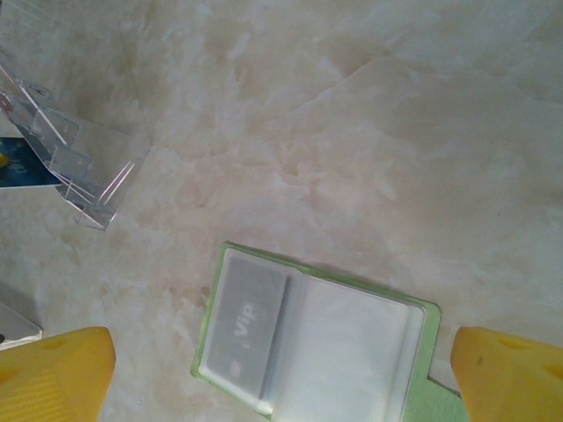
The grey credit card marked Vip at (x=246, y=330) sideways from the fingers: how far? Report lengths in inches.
left by 1.0
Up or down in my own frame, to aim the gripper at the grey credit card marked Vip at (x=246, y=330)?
down
